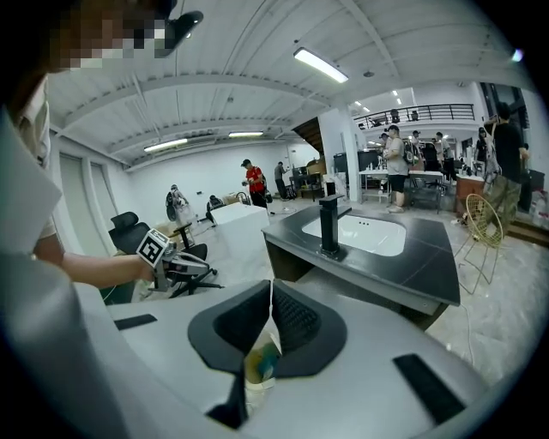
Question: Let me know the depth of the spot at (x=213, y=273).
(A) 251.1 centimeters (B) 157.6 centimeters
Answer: B

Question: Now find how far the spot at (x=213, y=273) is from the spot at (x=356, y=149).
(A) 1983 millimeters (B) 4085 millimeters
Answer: B

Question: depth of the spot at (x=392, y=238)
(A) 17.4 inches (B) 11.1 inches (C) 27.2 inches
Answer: A

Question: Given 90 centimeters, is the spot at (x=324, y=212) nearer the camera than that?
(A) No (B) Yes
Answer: B

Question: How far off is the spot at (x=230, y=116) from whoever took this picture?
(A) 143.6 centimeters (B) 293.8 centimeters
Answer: B

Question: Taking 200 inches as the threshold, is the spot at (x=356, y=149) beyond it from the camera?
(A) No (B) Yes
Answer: A

